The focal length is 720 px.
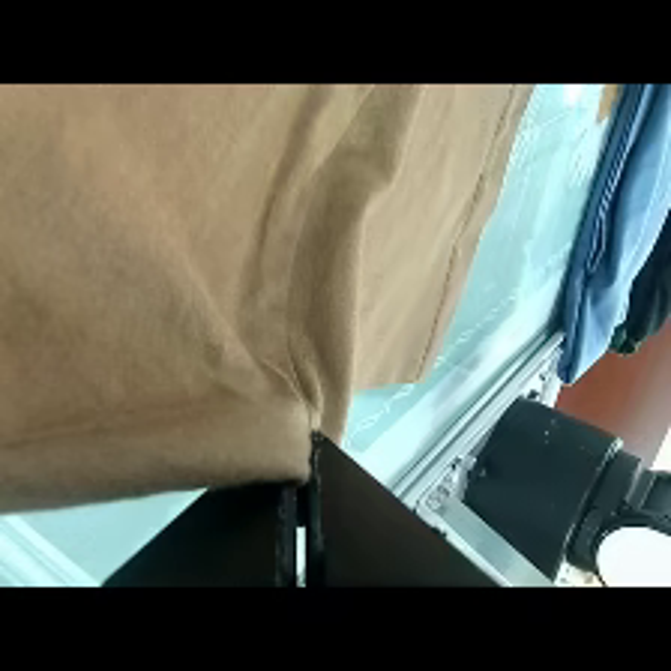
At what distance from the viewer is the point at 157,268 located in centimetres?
16.8

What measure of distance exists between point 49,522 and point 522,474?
1.180 ft

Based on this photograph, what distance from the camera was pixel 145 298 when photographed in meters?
0.17

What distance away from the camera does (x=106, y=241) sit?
154mm

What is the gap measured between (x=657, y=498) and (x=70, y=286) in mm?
411

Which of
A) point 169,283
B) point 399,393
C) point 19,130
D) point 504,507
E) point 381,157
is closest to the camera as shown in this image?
point 19,130

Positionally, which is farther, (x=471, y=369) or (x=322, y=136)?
(x=471, y=369)

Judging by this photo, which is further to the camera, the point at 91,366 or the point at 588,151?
the point at 588,151

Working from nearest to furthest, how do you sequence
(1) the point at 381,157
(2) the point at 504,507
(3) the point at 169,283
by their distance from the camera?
(3) the point at 169,283 < (1) the point at 381,157 < (2) the point at 504,507

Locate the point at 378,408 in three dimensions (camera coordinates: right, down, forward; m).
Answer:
(0.031, 0.029, 0.337)

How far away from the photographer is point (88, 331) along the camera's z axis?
0.524ft

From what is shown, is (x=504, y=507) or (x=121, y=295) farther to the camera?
(x=504, y=507)

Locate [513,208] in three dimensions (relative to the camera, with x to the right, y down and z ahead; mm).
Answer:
(105, -73, 377)

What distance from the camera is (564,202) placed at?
0.45 metres

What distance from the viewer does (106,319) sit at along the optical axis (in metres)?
0.16

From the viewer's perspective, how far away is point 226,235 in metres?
0.19

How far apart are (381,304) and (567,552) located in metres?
0.25

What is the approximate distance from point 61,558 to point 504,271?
0.978 feet

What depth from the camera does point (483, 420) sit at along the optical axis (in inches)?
18.81

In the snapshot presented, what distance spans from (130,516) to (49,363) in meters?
0.07

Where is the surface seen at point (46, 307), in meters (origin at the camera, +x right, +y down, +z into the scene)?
(-0.055, -0.008, 0.150)

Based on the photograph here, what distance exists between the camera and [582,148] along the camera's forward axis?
0.44m

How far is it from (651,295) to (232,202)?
700 mm
